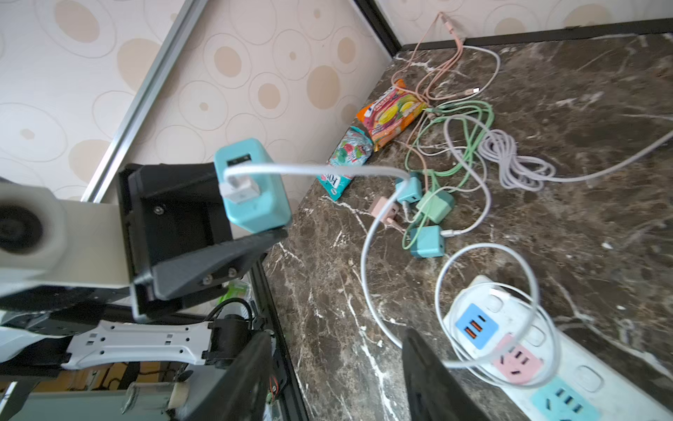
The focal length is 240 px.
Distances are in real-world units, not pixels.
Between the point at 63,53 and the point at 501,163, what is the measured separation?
2.540ft

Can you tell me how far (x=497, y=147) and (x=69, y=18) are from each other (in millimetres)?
755

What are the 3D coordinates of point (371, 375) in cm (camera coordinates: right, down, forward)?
(5.3, 24.2, 36.4)

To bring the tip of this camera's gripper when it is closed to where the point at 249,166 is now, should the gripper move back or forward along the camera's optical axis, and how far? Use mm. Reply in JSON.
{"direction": "forward", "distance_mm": 20}

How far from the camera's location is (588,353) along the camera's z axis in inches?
8.17

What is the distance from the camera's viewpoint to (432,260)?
1.199 ft

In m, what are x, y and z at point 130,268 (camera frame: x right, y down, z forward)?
(-0.130, 0.035, 0.148)

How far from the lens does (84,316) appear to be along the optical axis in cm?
20.9

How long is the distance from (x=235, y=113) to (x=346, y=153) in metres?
0.301

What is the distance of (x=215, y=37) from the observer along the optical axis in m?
0.523

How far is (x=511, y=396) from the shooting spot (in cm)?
22.9

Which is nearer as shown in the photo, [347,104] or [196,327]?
[196,327]

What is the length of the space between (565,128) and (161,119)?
0.743 m

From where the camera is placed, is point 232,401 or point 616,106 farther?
point 616,106

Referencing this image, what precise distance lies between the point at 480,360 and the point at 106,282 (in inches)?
13.15

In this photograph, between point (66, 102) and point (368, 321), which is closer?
point (368, 321)

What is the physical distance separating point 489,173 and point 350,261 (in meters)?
0.282

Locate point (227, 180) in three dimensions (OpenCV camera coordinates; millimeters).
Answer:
(-53, -12, 114)

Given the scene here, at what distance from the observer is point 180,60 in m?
0.512

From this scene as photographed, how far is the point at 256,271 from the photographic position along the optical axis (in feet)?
2.421

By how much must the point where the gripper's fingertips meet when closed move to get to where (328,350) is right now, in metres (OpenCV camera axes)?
(-0.014, 0.197, 0.343)

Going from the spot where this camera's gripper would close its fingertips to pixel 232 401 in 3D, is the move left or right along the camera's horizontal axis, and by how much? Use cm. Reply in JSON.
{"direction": "left", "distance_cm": 2.6}

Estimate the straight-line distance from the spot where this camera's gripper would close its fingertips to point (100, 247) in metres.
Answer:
0.147

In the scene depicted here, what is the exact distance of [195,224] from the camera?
18.1 cm

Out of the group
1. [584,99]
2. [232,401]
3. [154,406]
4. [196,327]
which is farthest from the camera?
[154,406]

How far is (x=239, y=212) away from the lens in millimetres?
116

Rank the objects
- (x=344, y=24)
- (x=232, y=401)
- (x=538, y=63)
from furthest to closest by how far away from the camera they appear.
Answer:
(x=344, y=24)
(x=538, y=63)
(x=232, y=401)
